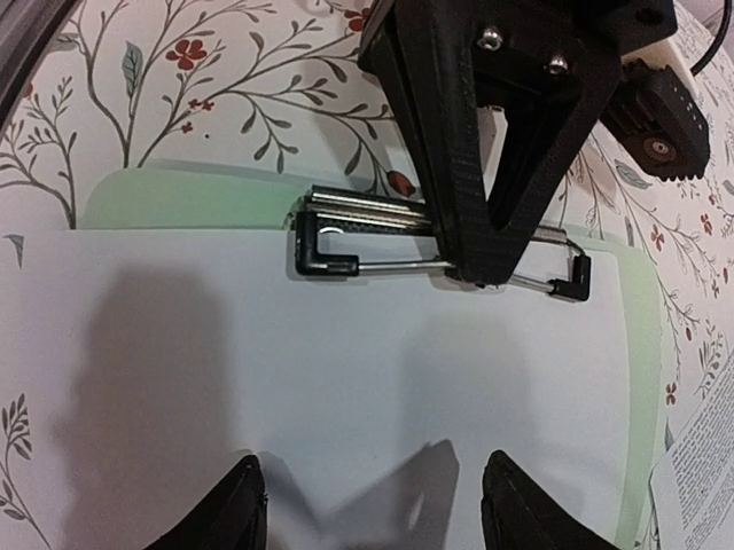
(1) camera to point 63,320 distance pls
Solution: 9.1 centimetres
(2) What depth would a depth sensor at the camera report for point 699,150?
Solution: 10.9 centimetres
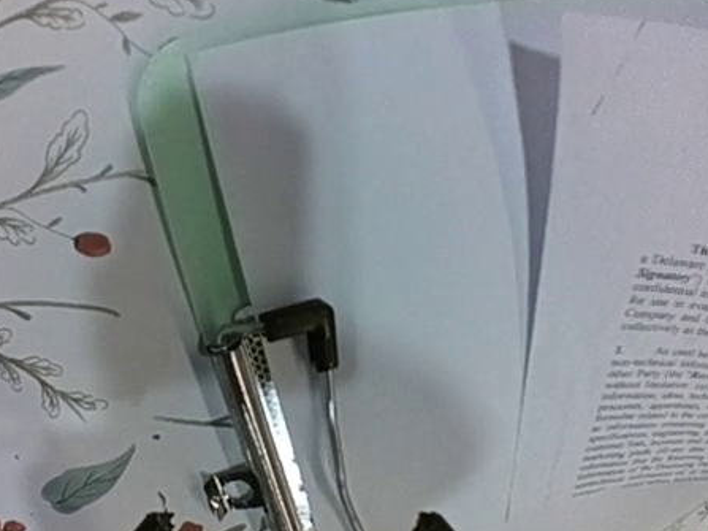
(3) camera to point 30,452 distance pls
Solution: 11.2 centimetres
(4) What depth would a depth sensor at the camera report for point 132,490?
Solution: 12.3 centimetres
